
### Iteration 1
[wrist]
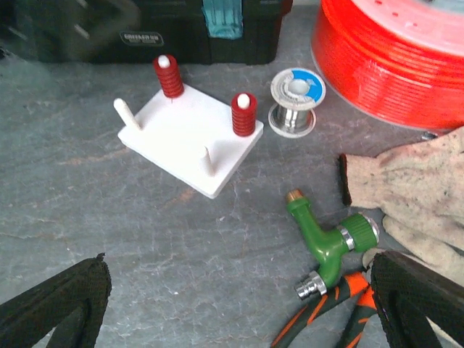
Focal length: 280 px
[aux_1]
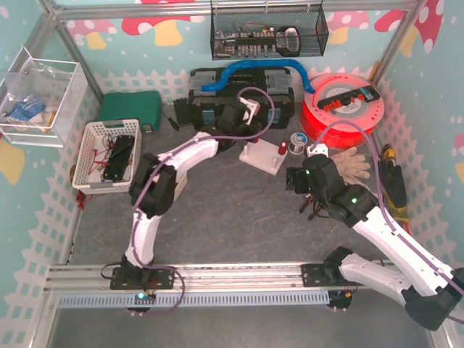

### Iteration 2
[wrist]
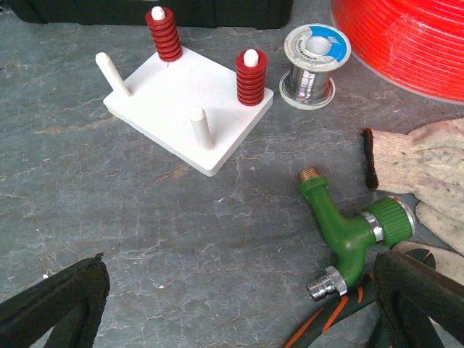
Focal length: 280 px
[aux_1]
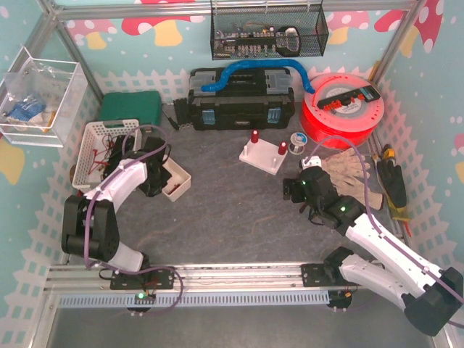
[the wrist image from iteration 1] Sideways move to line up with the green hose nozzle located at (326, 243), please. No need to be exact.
10 centimeters right
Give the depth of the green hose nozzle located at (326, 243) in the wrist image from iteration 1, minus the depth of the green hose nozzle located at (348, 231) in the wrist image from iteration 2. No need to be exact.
6 centimeters
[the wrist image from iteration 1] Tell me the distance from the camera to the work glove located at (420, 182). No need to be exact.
about 33 centimeters
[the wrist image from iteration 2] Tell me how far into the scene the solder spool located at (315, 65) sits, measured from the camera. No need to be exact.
about 27 centimeters
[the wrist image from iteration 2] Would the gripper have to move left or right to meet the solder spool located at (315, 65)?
right
